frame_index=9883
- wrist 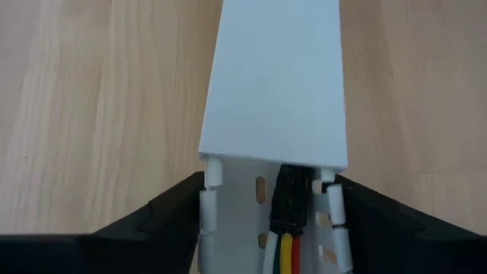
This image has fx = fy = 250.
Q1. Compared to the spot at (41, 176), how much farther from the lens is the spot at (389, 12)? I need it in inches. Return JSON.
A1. {"answer_in": 1.3}

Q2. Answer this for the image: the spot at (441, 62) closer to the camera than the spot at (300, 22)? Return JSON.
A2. {"answer": false}

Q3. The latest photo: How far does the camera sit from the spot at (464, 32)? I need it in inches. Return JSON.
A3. {"answer_in": 6.1}

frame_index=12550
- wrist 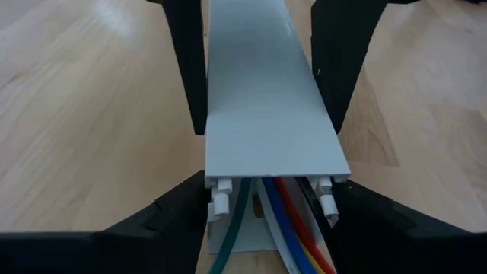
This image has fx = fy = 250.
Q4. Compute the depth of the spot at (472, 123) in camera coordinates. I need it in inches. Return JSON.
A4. {"answer_in": 7.1}

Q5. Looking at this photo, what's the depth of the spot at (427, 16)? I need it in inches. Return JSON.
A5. {"answer_in": 11.9}

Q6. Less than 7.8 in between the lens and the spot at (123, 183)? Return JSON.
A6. {"answer": true}

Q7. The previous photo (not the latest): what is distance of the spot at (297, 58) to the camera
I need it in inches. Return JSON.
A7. {"answer_in": 3.6}

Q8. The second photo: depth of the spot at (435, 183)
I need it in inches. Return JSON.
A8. {"answer_in": 5.6}

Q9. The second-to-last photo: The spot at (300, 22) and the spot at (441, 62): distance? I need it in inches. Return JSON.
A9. {"answer_in": 4.4}

